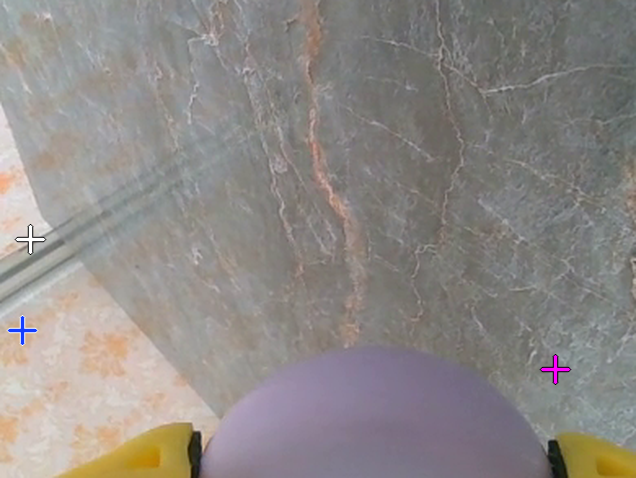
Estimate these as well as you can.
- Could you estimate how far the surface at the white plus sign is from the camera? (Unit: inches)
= 27.1
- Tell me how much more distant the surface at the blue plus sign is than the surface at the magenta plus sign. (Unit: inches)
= 20.2
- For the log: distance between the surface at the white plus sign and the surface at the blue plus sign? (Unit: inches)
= 3.7
